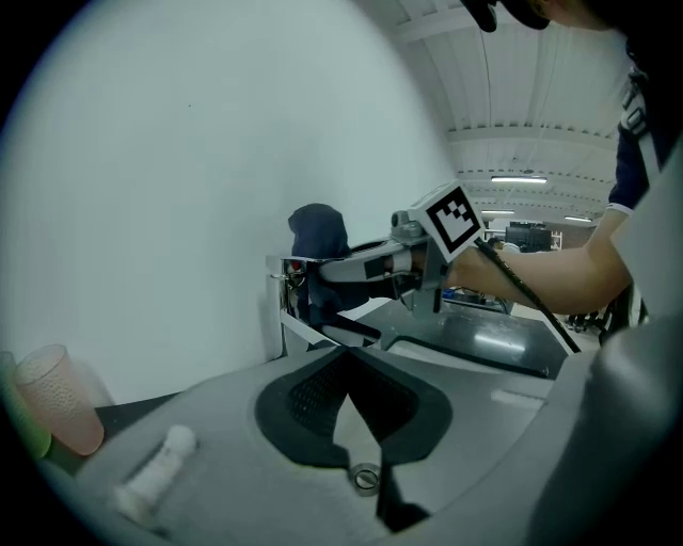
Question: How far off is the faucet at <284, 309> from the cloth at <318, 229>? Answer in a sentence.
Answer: From the cloth at <318, 229> to the faucet at <284, 309> it is 10.1 cm.

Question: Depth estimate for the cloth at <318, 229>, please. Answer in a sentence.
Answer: From the lens, the cloth at <318, 229> is about 17.3 cm away.

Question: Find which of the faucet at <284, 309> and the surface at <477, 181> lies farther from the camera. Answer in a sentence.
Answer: Seen from the camera, of the faucet at <284, 309> and the surface at <477, 181> the further one is the surface at <477, 181>.

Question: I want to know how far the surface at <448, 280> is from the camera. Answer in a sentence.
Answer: The range from the camera to the surface at <448, 280> is 18.7 cm.

